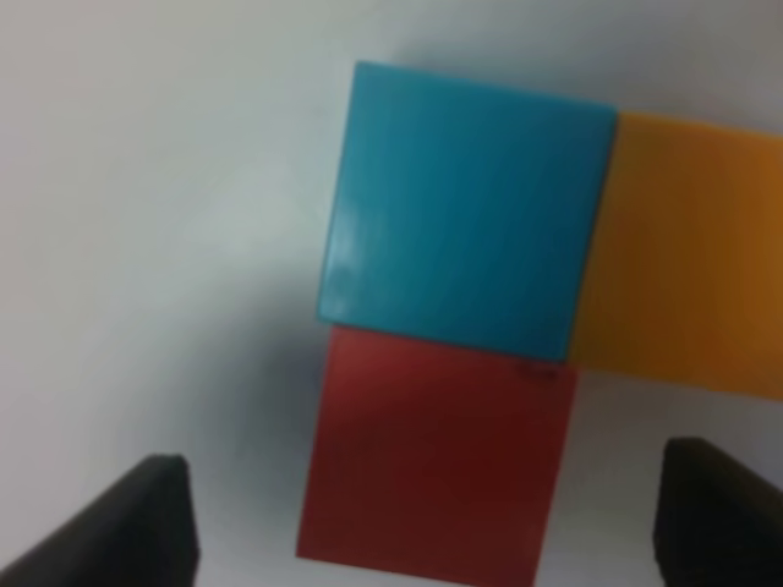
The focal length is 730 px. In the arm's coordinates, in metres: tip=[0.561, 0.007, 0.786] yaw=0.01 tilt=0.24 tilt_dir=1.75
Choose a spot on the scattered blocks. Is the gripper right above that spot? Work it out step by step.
Scattered blocks: at (471, 356)
Spot straight below the gripper: (417, 481)
Offset right in the image ≈ 0.009 m
Offset up in the image ≈ 0.021 m
Image right, in the arm's axes = (cos(yaw), sin(yaw)) = (cos(0.01), sin(0.01)) = (1.000, 0.010)
Image up, in the arm's axes = (-sin(yaw), cos(yaw)) = (-0.010, 1.000)
Move = offset right × image right + offset up × image up = 0.009 × (1.000, 0.010) + 0.021 × (-0.010, 1.000) = (0.009, 0.021) m
Target = tip + move = (0.561, 0.007) + (0.009, 0.021) = (0.570, 0.028) m
Length of the move = √(0.009² + 0.021²) = 0.023 m
Lined up (within 0.02 m)? 0.023 ≥ 0.02, so no
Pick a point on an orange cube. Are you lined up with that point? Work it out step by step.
Orange cube: at (697, 257)
Spot straight below the gripper: (417, 481)
Offset right in the image ≈ 0.045 m
Offset up in the image ≈ 0.037 m
Image right, in the arm's axes = (cos(yaw), sin(yaw)) = (cos(0.01), sin(0.01)) = (1.000, 0.010)
Image up, in the arm's axes = (-sin(yaw), cos(yaw)) = (-0.010, 1.000)
Move = offset right × image right + offset up × image up = 0.045 × (1.000, 0.010) + 0.037 × (-0.010, 1.000) = (0.045, 0.037) m
Target = tip + move = (0.561, 0.007) + (0.045, 0.037) = (0.606, 0.044) m
Length of the move = √(0.045² + 0.037²) = 0.058 m
Lined up (within 0.02 m)? 0.058 ≥ 0.02, so no
